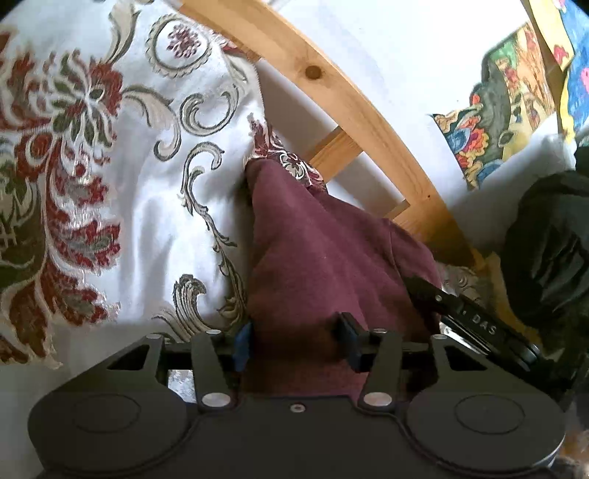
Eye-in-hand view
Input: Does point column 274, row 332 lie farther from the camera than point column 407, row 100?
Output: No.
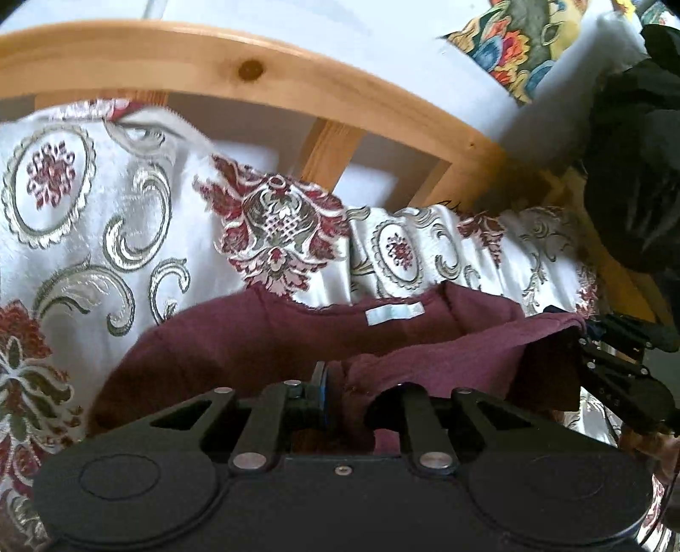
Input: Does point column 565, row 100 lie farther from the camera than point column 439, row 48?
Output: Yes.
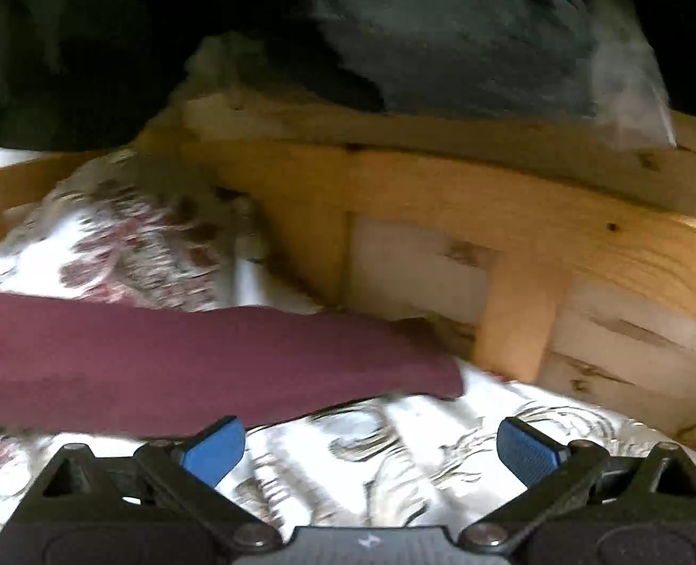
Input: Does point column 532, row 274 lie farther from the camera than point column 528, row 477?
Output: Yes.
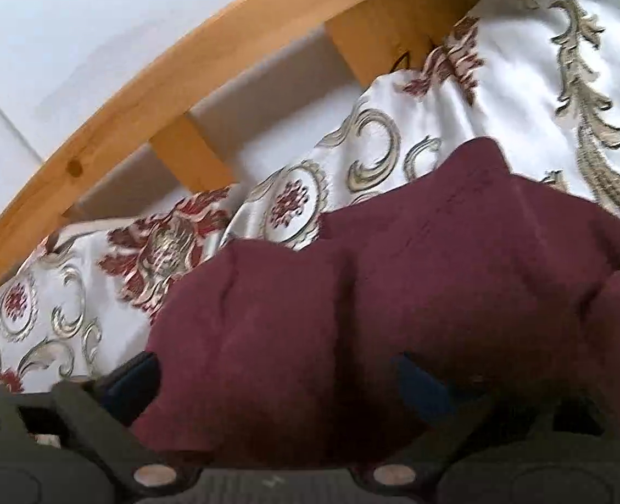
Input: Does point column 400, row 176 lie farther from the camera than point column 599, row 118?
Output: Yes.
